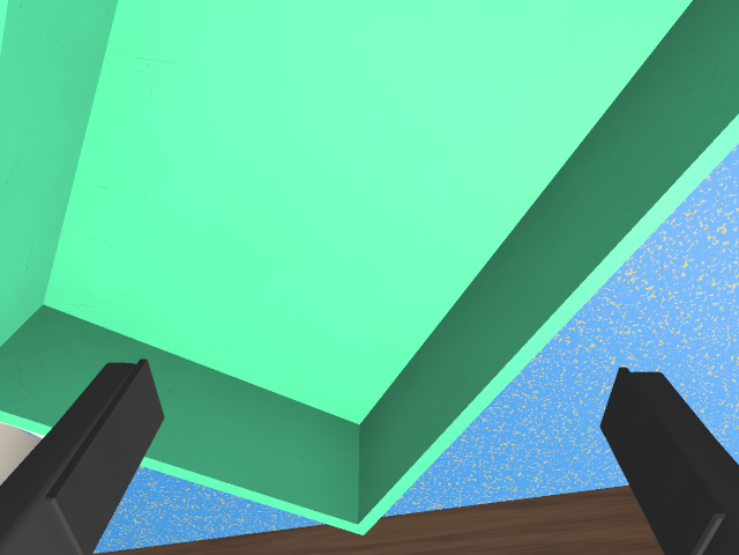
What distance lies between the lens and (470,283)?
227mm

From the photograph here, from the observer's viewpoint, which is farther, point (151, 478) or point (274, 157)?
point (151, 478)

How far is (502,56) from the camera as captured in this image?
0.576 feet

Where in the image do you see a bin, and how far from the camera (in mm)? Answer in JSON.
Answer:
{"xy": [331, 213], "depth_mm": 208}

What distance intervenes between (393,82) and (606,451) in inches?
10.01

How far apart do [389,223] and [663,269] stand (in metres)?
0.133

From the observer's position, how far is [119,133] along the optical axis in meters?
0.189

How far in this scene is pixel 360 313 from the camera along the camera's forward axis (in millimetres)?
236

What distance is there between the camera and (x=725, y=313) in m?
0.241

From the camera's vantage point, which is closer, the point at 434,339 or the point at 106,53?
the point at 106,53

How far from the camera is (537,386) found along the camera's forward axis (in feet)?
0.873

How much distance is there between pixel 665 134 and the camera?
150 millimetres

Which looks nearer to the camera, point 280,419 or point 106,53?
point 106,53

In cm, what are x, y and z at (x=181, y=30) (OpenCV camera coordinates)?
(-6.7, -8.8, 17.1)

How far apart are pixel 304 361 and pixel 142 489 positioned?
15.9 centimetres

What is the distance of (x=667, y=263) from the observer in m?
0.225

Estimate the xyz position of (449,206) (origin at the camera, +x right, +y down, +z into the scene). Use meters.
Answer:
(0.035, -0.031, 0.206)

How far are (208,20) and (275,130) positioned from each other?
0.043 meters
